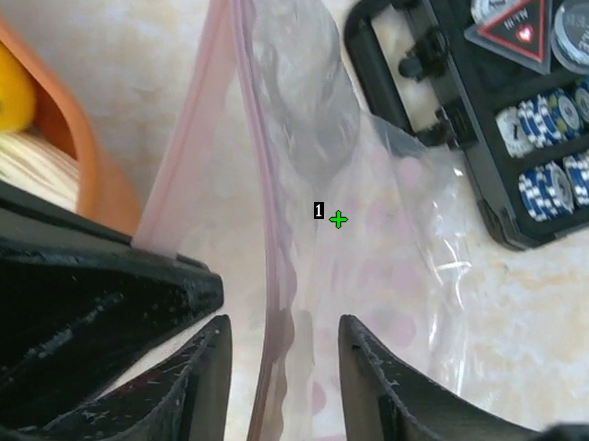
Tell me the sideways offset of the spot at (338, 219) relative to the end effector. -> right: 1.4 inches
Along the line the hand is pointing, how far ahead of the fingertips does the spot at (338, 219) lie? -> ~7.5 inches
